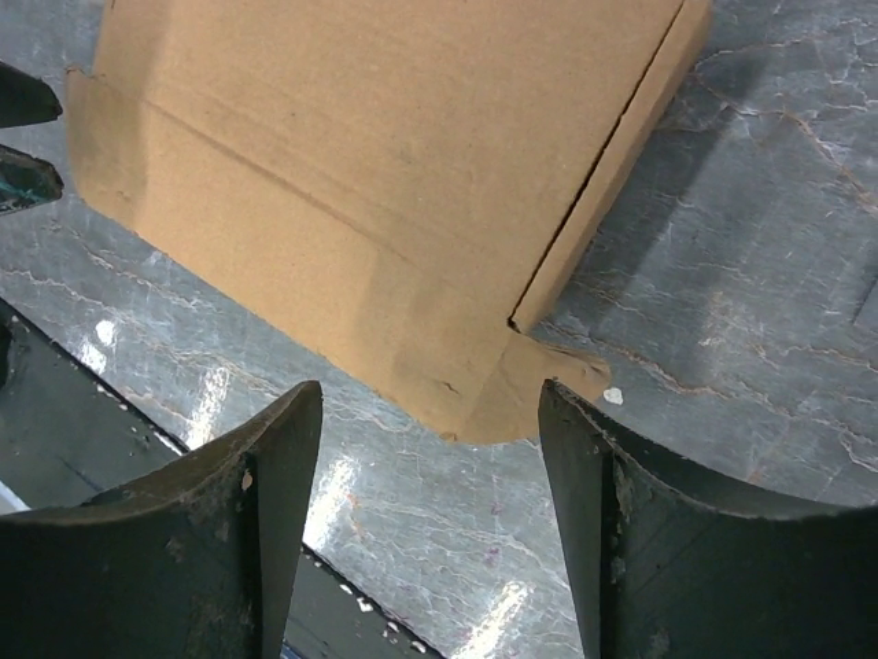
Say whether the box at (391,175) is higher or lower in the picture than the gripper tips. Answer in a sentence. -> The box at (391,175) is higher in the picture.
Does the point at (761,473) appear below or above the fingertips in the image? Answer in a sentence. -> The point at (761,473) appears below the fingertips in the image.
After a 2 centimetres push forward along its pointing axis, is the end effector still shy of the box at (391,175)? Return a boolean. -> true
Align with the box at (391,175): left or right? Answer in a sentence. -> Relative to the end effector, the box at (391,175) falls on the left.
